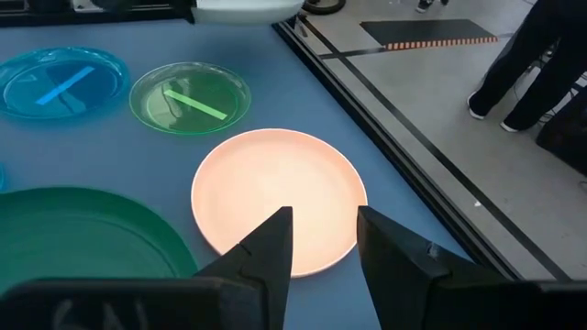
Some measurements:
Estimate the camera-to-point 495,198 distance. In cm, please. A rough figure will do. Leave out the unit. 159
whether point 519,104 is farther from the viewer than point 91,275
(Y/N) Y
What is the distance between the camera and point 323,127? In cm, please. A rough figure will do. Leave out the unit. 42
